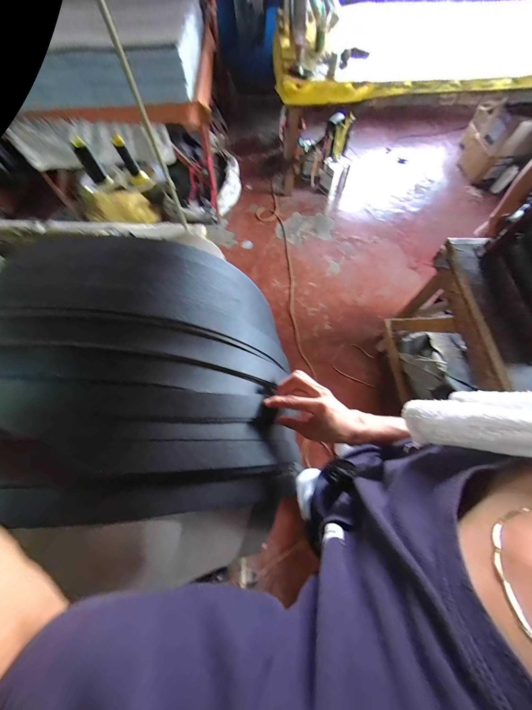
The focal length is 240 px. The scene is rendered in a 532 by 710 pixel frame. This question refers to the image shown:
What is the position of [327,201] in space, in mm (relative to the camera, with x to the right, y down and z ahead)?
(605, -1498, 2343)

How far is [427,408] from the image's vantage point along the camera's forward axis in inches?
10.39

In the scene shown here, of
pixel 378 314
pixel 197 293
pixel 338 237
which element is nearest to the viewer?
pixel 197 293

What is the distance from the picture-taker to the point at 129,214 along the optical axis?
79.13 inches

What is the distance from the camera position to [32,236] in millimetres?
788

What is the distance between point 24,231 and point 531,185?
2037 mm

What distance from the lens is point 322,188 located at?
2.26 meters

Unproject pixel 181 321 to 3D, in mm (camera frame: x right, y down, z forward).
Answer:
(-105, -42, 296)

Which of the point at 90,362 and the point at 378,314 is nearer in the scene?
the point at 90,362

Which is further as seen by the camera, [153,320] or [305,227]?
[305,227]

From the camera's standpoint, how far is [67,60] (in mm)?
1351

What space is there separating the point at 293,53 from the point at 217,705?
2.67m

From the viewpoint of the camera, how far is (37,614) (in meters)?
0.18

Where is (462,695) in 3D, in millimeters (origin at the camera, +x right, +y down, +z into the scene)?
(89, 154, 108)

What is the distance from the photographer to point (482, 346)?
81.4 cm

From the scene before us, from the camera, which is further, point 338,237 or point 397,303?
point 338,237

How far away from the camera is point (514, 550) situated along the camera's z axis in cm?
14.4

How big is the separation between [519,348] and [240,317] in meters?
0.95

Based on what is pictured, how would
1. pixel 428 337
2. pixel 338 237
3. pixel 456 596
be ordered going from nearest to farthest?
1. pixel 456 596
2. pixel 428 337
3. pixel 338 237

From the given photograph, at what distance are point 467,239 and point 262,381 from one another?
3.689 ft

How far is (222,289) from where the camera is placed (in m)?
0.34

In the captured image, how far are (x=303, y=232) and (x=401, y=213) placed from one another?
0.93m

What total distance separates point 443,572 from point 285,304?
1725 mm
